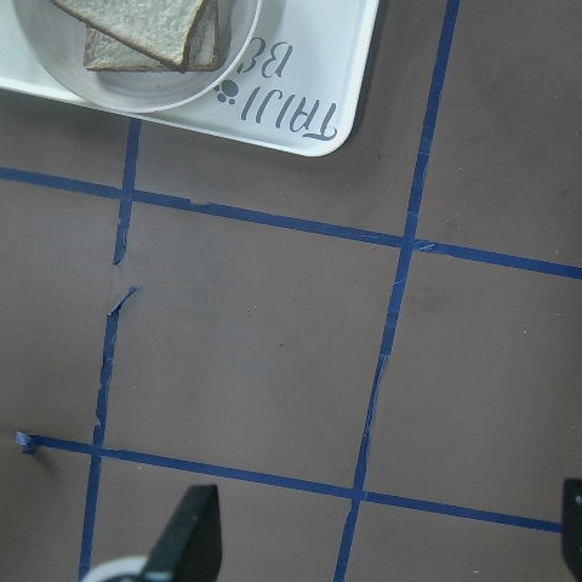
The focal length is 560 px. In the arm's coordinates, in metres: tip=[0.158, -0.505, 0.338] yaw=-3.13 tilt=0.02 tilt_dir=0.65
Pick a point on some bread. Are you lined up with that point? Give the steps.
Bread: at (155, 27)
Spot straight below the gripper: (366, 316)
Error right in the picture ≈ -0.155 m
Error up in the picture ≈ 0.231 m
Picture right, in the arm's axes = (cos(yaw), sin(yaw)) = (cos(-3.13), sin(-3.13)) = (-1.000, -0.012)
Picture up, in the arm's axes = (-sin(yaw), cos(yaw)) = (0.012, -1.000)
Move = error right * picture right + error up * picture up = -0.155 * (-1.000, -0.012) + 0.231 * (0.012, -1.000) = (0.158, -0.229) m
New position = tip + move = (0.158, -0.505) + (0.158, -0.229) = (0.316, -0.734) m
Distance to move = sqrt(0.158^2 + (-0.229)^2) = 0.278 m
Lined up (within 0.02 m)? 0.278 >= 0.02, so no
